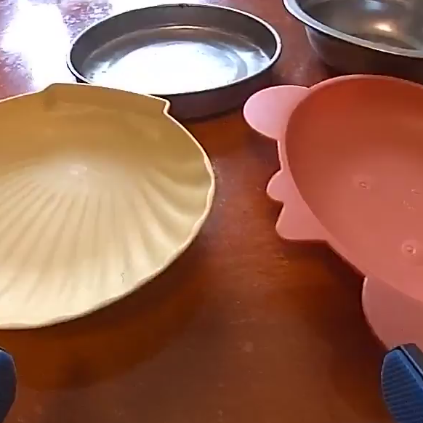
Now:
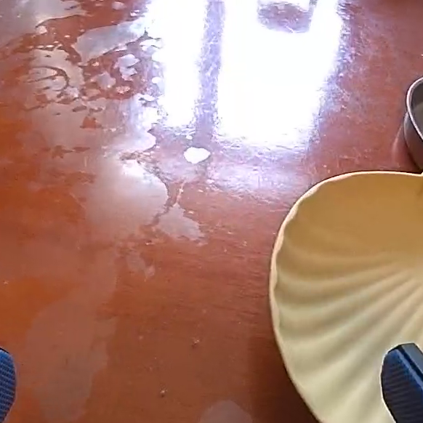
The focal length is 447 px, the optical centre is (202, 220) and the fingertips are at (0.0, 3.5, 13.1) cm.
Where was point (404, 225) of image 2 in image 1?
[33, 137]
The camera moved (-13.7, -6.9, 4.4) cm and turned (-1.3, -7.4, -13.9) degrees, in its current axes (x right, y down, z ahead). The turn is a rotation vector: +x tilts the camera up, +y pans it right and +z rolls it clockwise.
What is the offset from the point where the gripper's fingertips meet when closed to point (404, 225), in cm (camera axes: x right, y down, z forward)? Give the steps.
Match in image 1: (33, 137)
Lens distortion: too large to triangulate
Depth ≈ 18.7 cm
Right of the camera ≈ 9.1 cm
Down from the camera ≈ 0.2 cm
From the fingertips = (right, down, depth) - fingertips = (9.1, 0.2, 18.7) - (0.0, 3.5, 13.1) = (9.1, -3.3, 5.6) cm
Between the fingers? no
